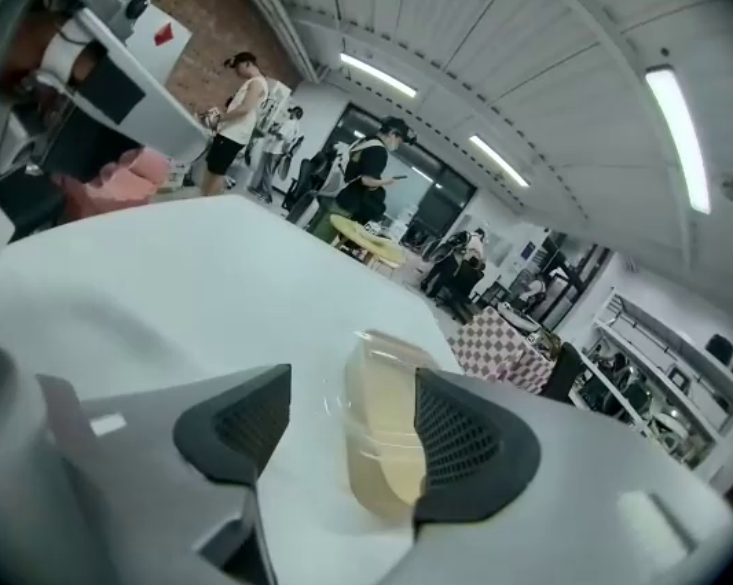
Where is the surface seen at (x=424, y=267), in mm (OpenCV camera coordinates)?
(1299, -560, 4560)

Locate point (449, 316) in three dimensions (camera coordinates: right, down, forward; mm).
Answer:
(1536, 462, 3761)

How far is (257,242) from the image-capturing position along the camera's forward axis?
34.5 cm

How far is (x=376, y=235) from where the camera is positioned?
1319 millimetres

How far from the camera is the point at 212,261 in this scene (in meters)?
0.240

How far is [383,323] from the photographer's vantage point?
1.291 feet

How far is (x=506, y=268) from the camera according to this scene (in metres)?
4.822

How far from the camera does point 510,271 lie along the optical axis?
15.942 ft

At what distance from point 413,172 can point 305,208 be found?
3884mm

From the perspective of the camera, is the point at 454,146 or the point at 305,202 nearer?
the point at 305,202

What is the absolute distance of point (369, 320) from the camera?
37.1cm

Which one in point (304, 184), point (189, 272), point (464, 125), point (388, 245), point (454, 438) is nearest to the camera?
point (454, 438)

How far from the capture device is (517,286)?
499.4 centimetres

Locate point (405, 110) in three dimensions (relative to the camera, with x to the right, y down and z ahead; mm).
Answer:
(879, -3848, 3448)

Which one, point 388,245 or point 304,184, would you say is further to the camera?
point 304,184

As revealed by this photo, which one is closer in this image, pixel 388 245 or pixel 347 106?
pixel 388 245

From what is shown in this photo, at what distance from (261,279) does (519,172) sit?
3.916 m

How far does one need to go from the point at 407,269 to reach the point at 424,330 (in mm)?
4178

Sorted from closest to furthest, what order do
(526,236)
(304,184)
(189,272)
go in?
(189,272) → (304,184) → (526,236)

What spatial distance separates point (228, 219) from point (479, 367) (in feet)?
6.526

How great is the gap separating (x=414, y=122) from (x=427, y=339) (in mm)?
4984

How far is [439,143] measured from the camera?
149.90 inches

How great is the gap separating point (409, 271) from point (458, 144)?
2.987 m
